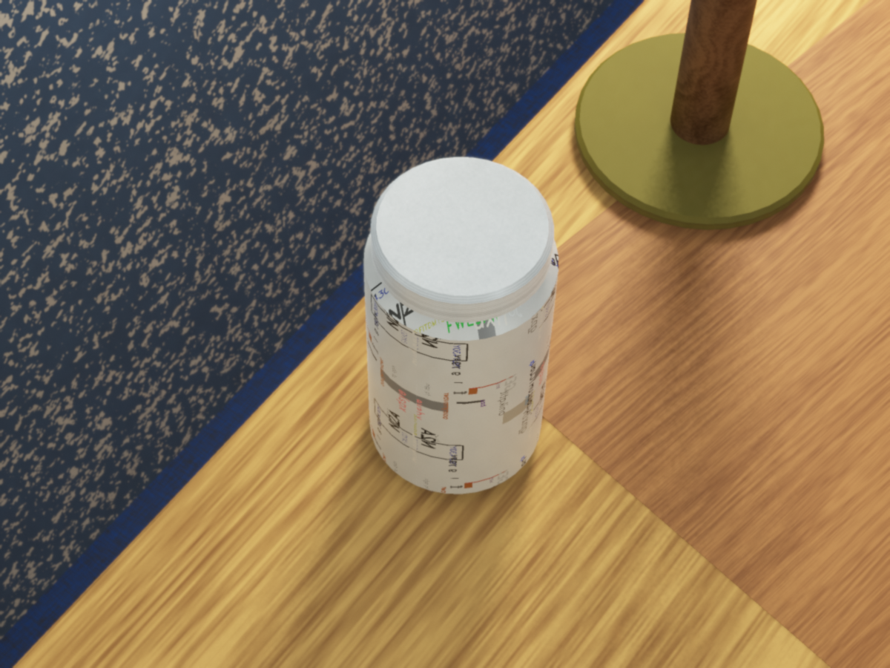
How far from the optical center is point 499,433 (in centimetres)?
69.1

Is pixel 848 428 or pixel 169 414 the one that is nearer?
pixel 848 428

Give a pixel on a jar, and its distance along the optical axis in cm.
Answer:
(458,323), 63.1 cm

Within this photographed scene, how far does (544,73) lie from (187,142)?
0.54 metres

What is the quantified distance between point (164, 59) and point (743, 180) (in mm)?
454

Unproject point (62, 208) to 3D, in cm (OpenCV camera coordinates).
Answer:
(-23.1, -7.6, 112.4)

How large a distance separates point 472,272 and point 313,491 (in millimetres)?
146

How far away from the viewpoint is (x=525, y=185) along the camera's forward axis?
645 mm

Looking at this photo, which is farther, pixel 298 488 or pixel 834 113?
pixel 834 113

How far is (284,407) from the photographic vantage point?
0.75 metres

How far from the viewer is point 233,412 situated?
57.80 inches

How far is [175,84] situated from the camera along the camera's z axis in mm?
1158

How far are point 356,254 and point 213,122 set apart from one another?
0.33m

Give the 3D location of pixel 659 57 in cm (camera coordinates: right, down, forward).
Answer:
(9.8, -12.6, 84.7)

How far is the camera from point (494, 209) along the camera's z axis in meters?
0.64

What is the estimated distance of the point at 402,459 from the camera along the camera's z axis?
713 millimetres

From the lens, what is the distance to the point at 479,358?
0.64 m

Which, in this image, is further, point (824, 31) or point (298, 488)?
point (824, 31)
